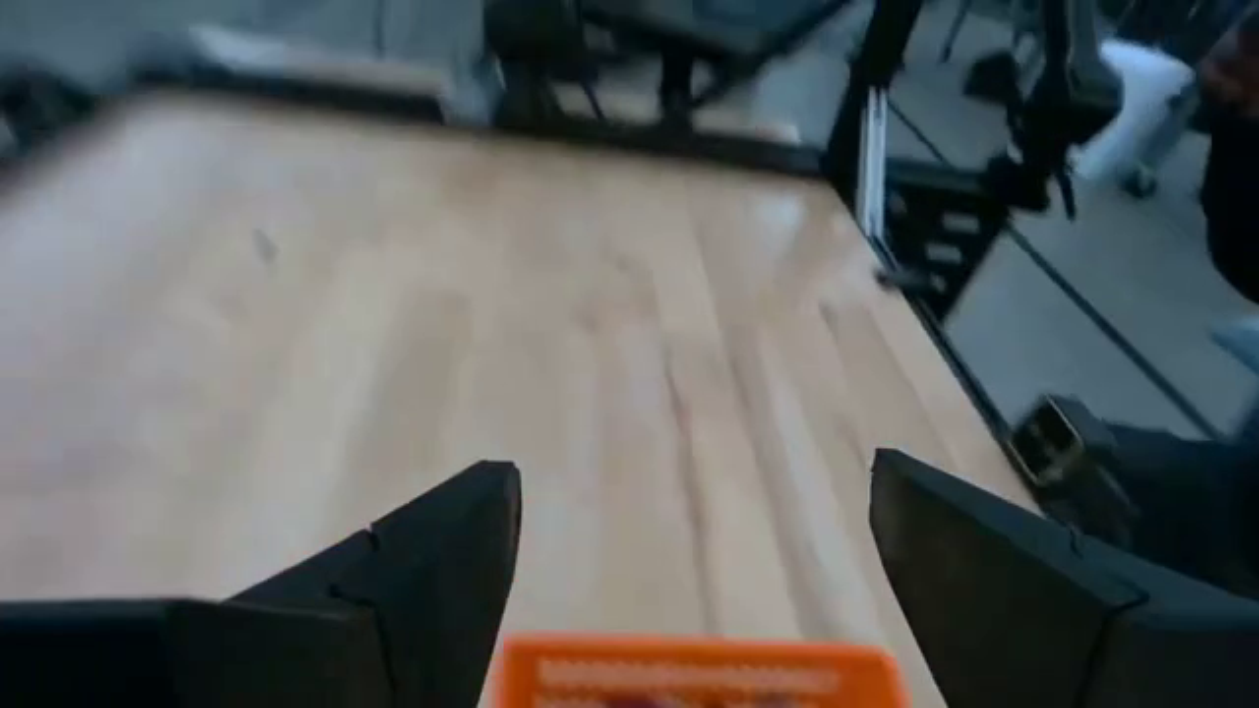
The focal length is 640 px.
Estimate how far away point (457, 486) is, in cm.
8.8
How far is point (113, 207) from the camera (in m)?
0.462
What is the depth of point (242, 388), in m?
0.358
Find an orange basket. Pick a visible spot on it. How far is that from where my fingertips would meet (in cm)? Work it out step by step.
Where the fingertips would meet: pixel (693, 472), depth ≈ 11.0 cm
Orange basket: pixel (561, 671), depth ≈ 23.3 cm
Forward = object depth - fingertip depth = 23.3 - 11.0 = 12.3 cm
Right of the fingertips ≈ -3.7 cm
Down from the fingertips ≈ 9.5 cm
Total distance = √(forward² + right² + down²) = √(12.3² + (-3.7)² + 9.5²) = 16.0 cm
